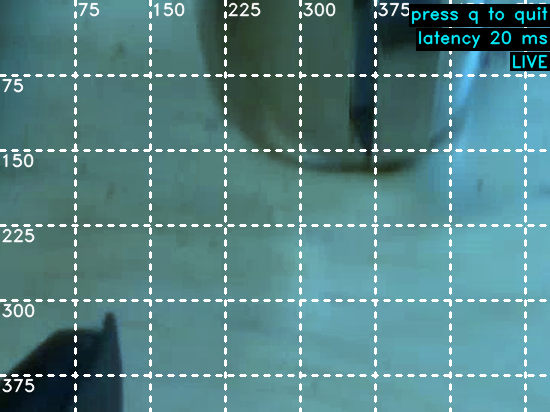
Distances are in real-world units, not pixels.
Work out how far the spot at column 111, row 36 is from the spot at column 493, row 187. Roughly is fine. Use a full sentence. The estimated distance from the spot at column 493, row 187 to the spot at column 111, row 36 is 13 cm.
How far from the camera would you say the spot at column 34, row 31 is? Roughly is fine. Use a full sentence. The spot at column 34, row 31 lies at roughly 29 cm from the camera.
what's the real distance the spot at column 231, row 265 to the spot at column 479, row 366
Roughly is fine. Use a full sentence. The spot at column 479, row 366 lies at a distance from the spot at column 231, row 265 of about 7 cm.
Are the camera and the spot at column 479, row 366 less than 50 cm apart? yep
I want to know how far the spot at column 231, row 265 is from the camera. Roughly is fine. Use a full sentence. Looking through the camera, the spot at column 231, row 265 is about 24 cm away.
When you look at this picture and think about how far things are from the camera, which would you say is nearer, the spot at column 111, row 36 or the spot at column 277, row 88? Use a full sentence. Of the two, the spot at column 111, row 36 and the spot at column 277, row 88, the one nearest the camera is the spot at column 277, row 88.
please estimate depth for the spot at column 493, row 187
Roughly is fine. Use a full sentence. The spot at column 493, row 187 has a depth from the camera of 25 cm.
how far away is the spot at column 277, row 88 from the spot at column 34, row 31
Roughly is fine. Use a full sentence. The distance separating the spot at column 34, row 31 and the spot at column 277, row 88 is roughly 10 cm.
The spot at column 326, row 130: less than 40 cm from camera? yep
